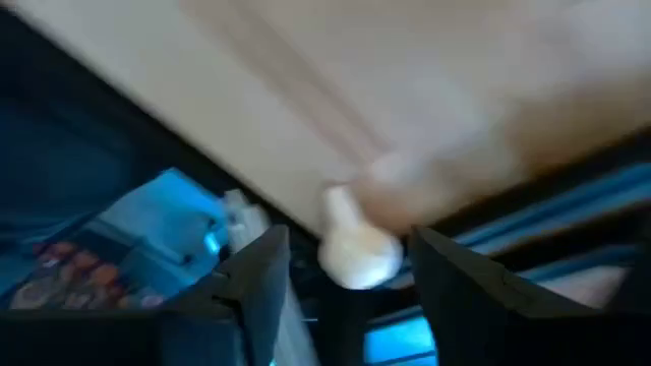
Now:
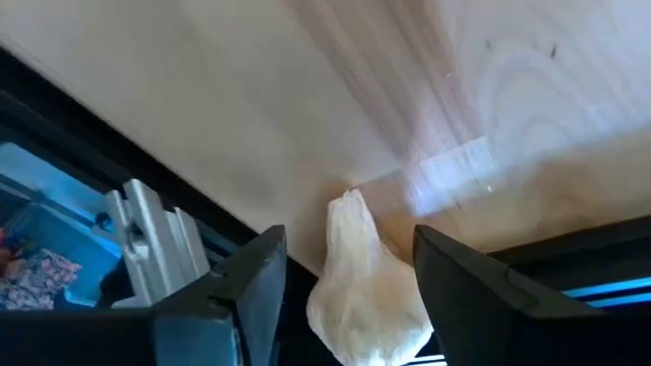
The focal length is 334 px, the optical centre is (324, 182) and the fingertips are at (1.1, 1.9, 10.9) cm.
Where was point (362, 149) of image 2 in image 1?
[334, 161]
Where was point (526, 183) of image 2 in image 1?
[430, 172]
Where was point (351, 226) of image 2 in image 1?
[341, 207]
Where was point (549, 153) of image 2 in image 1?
[433, 155]
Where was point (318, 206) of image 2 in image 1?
[318, 194]
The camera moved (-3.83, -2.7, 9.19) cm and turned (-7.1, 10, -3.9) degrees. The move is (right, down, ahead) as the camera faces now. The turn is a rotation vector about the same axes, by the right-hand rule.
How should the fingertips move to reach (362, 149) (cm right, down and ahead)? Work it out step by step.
Same point in image 1: (334, 161)
Lens distortion: small
With the camera's turn undone = (334, 161) rotated by (7.1, -10, 3.9) degrees = (278, 117)
Disparity in x = 278 - 362 = -84 px
Pixels from centre = 278 - 324 = -46 px
Depth = (focal length · move right - pixels from centre · move ahead) / disparity = (334 · (-3.83) - (-46) · 9.19) / (-84) = (-1279.22 - (-422.74)) / (-84) = -856.48 / (-84) = 10.2 cm
Right of the camera = (x - centre x) · depth / focal length = (362 - 324) · 10.2 / 334 = 1.2 cm
Down from the camera = (y - centre y) · depth / focal length = (149 - 182) · 10.2 / 334 = -1.0 cm
From the fingertips = (right, down, depth) - fingertips = (1.2, -1.0, 10.2) - (1.1, 1.9, 10.9) = (0.1, -2.9, -0.7) cm
Between the fingers? no
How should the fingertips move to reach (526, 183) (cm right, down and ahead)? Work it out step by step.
Same point in image 1: (430, 172)
Lens distortion: small
With the camera's turn undone = (430, 172) rotated by (7.1, -10, 3.9) degrees = (371, 136)
Disparity in x = 371 - 526 = -155 px
Pixels from centre = 371 - 324 = 47 px
Depth = (focal length · move right - pixels from centre · move ahead) / disparity = (334 · (-3.83) - 47 · 9.19) / (-155) = (-1279.22 - 431.93) / (-155) = -1711.15 / (-155) = 11.0 cm
Right of the camera = (x - centre x) · depth / focal length = (526 - 324) · 11.0 / 334 = 6.7 cm
Down from the camera = (y - centre y) · depth / focal length = (183 - 182) · 11.0 / 334 = 0.0 cm
From the fingertips = (right, down, depth) - fingertips = (6.7, 0.0, 11.0) - (1.1, 1.9, 10.9) = (5.6, -1.9, 0.1) cm
Between the fingers? no
